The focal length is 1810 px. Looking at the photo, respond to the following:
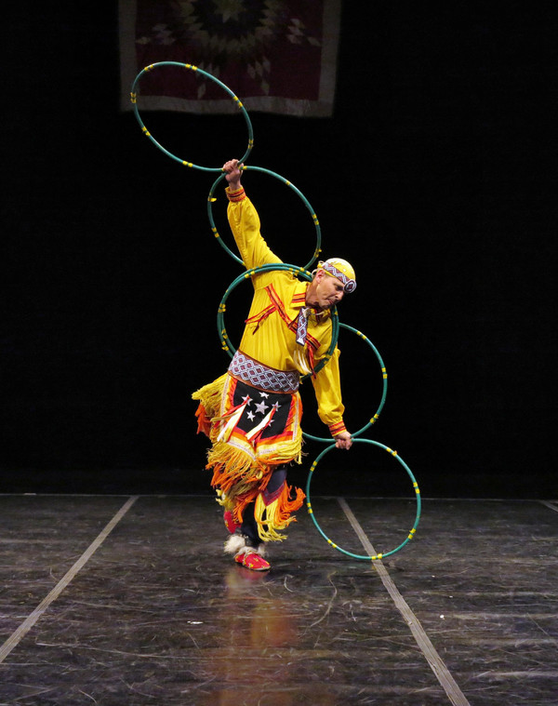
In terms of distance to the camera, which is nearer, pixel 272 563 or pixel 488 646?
pixel 488 646

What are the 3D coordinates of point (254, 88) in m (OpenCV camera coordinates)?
(-0.14, -1.48, 10.17)

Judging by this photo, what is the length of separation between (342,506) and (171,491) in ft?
3.87

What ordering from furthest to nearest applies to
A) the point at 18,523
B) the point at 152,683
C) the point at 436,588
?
the point at 18,523, the point at 436,588, the point at 152,683

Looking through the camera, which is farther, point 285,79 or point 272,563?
point 285,79

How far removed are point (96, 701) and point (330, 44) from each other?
6.44 metres

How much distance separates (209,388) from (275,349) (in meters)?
0.61

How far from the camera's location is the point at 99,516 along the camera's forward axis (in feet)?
30.2

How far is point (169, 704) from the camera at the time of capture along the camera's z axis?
14.3ft

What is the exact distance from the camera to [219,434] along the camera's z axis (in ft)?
23.3

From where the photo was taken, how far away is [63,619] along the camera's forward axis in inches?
226

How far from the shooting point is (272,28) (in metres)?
10.1

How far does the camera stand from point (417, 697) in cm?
450

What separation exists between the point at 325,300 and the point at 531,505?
3.71 metres

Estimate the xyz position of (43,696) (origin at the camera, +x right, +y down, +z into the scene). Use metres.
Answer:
(-0.58, 0.84, 4.44)

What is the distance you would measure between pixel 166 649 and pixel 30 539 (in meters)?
3.07

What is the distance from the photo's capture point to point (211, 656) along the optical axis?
504cm

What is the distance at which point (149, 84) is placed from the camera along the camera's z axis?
10148mm

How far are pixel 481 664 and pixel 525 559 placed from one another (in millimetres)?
2617

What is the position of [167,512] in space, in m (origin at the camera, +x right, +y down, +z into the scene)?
(-0.58, 0.83, 9.48)

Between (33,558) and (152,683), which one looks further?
(33,558)

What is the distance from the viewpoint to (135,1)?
33.2 feet

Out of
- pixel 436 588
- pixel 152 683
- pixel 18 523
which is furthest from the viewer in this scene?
pixel 18 523
